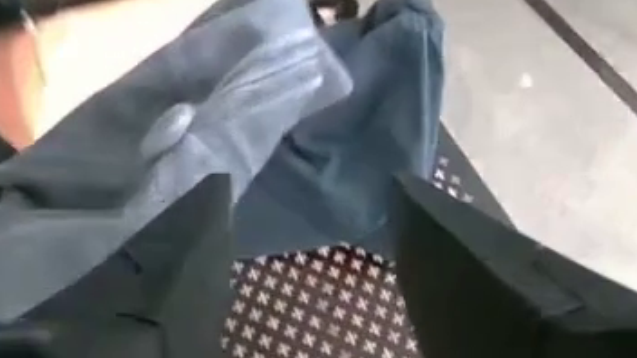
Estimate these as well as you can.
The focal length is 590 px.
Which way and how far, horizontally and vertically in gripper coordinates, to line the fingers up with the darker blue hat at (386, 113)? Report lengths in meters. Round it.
0.06 m right, then 0.07 m down.

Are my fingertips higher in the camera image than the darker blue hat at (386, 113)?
No.

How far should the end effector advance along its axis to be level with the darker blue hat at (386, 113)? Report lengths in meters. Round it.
0.22 m.

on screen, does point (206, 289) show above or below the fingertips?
Below.

